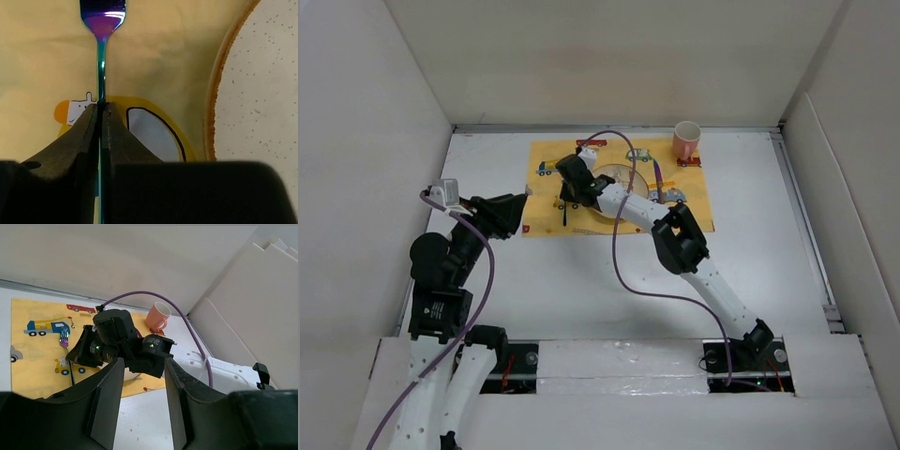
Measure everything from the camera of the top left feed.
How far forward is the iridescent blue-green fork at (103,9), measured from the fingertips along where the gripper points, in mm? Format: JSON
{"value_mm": 31}

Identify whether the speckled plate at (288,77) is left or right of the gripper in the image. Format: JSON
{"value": "right"}

